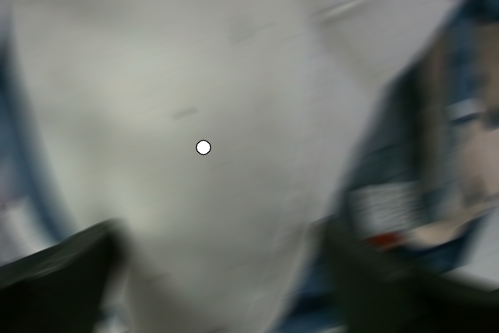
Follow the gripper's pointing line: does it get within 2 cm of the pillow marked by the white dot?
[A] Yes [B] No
B
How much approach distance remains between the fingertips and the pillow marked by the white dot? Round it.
1 cm
